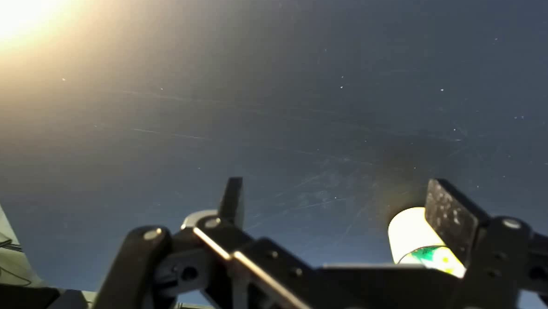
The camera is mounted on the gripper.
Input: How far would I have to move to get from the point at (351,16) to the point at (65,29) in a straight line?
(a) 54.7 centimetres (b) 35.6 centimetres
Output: b
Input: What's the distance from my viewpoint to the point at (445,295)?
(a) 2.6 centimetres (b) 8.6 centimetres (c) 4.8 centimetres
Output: b
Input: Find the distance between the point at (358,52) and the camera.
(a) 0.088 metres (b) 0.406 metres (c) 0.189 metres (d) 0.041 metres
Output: b
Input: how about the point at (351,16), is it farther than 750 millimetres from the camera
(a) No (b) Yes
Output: a
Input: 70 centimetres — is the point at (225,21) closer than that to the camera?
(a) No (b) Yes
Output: b
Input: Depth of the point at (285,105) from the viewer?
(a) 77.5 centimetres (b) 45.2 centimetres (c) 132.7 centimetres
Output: b
